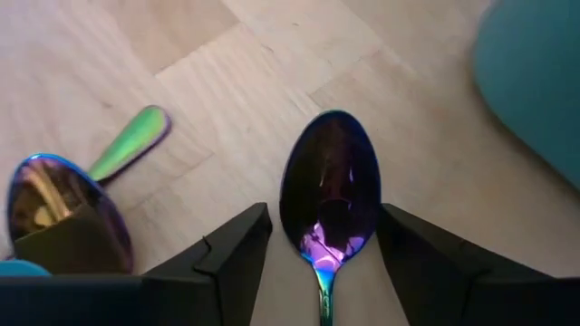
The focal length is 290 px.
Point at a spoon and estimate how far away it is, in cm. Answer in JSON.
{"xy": [331, 181], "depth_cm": 10.1}
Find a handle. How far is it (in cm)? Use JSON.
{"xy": [146, 130], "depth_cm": 11.0}
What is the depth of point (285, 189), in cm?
10.0
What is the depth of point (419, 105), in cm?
11.5
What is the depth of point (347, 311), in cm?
9.4
